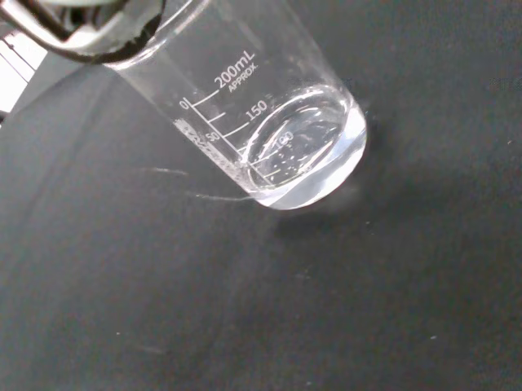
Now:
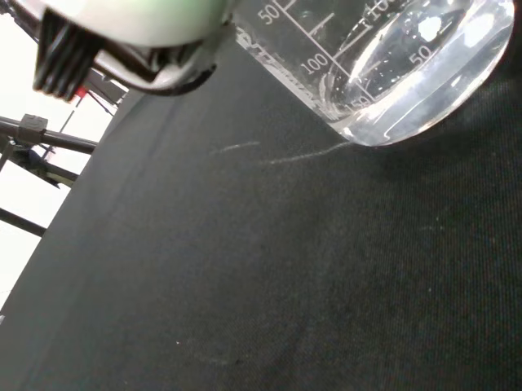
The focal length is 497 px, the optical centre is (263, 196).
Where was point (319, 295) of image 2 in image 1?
[229, 310]
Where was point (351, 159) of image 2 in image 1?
[257, 211]
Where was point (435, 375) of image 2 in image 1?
[294, 369]
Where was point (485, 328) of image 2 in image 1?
[323, 344]
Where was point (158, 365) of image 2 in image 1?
[100, 349]
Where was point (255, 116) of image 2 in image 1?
[183, 147]
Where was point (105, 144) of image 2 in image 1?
[18, 120]
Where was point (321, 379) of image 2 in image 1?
[228, 367]
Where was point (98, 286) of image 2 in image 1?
[29, 273]
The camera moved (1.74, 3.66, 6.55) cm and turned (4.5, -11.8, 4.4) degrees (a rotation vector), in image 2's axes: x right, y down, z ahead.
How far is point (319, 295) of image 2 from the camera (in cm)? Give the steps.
In image 1: (229, 310)
Lens distortion: small
Without the rotation = (229, 310) rotated by (-4.5, 11.8, -4.4) degrees = (343, 352)
Disparity in y = 352 − 295 = 57 px
Pixels from centre = 352 − 196 = 156 px
Depth = (focal length × move down − pixels from centre × move ahead) ÷ disparity = (497 × 3.66 − 156 × 6.55) ÷ 57 = (1819.02 − 1021.8) ÷ 57 = 797.22 ÷ 57 = 14.0 cm
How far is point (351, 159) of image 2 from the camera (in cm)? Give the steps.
In image 1: (257, 211)
Lens distortion: small
Without the rotation = (257, 211) rotated by (-4.5, 11.8, -4.4) degrees = (364, 247)
Disparity in y = 247 − 159 = 88 px
Pixels from centre = 247 − 196 = 51 px
Depth = (focal length × move down − pixels from centre × move ahead) ÷ disparity = (497 × 3.66 − 51 × 6.55) ÷ 88 = (1819.02 − 334.05) ÷ 88 = 1484.97 ÷ 88 = 16.9 cm
